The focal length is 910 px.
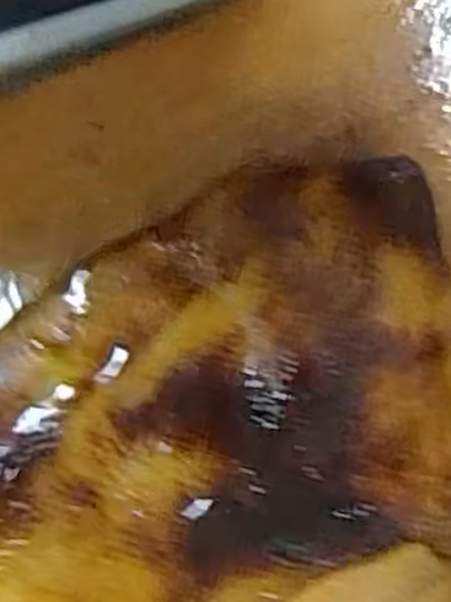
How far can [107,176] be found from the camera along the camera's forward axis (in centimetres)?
47.6

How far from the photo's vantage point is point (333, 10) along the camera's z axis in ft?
1.62

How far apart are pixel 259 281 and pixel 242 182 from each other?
0.05m

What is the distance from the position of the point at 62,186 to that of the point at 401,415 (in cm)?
20.8

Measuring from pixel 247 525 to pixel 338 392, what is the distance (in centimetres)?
7.7

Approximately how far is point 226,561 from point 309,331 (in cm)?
11.6

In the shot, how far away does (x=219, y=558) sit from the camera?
1.448ft

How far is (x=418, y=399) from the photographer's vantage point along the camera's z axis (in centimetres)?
44.5

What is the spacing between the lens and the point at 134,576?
1.440ft

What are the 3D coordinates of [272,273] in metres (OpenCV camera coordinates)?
(0.023, -0.014, 0.454)

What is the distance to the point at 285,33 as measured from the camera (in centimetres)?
49.2

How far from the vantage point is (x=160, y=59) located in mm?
489

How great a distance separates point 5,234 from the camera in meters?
0.47

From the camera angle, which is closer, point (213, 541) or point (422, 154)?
point (213, 541)

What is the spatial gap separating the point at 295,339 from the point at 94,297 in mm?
105

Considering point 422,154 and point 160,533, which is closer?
point 160,533

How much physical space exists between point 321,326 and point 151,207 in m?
0.11

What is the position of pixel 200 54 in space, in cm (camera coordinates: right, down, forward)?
(-1.3, -13.4, 48.8)

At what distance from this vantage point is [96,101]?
48.4 cm

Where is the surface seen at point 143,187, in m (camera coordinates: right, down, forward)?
(-0.043, -0.059, 0.474)
